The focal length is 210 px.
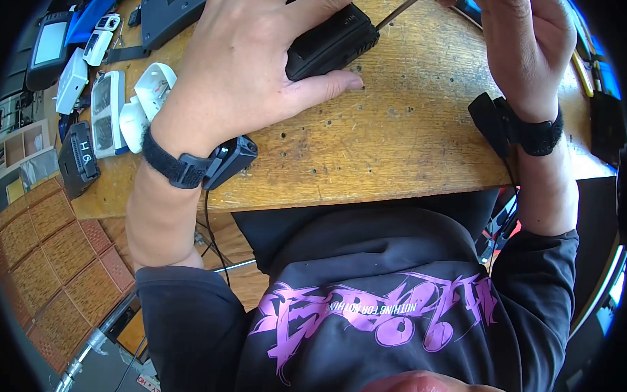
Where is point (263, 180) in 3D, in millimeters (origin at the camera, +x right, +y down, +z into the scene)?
(-55, -17, 230)

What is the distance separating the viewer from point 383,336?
7.29 inches

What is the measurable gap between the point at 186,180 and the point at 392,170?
19.3cm

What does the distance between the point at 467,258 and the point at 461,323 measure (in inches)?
6.14

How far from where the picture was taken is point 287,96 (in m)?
0.14

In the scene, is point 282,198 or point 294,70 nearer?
point 294,70

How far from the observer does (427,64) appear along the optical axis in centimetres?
15.6

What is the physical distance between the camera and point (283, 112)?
14.7 cm

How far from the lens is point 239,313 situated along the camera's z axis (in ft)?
0.89

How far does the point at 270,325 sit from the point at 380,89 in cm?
29.0

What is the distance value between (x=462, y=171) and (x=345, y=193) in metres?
0.14

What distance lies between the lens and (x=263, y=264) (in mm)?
480

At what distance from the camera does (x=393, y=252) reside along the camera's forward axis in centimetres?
26.7

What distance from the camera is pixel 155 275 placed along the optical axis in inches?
8.42

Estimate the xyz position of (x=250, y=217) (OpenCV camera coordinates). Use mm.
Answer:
(-137, 47, 449)

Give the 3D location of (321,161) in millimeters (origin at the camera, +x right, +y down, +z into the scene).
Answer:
(9, -35, 214)

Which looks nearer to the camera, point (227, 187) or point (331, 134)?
point (331, 134)

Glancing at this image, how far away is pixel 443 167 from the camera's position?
0.20 metres

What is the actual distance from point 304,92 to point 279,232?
0.33 m

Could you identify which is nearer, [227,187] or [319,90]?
[319,90]

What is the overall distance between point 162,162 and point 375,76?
0.655 feet
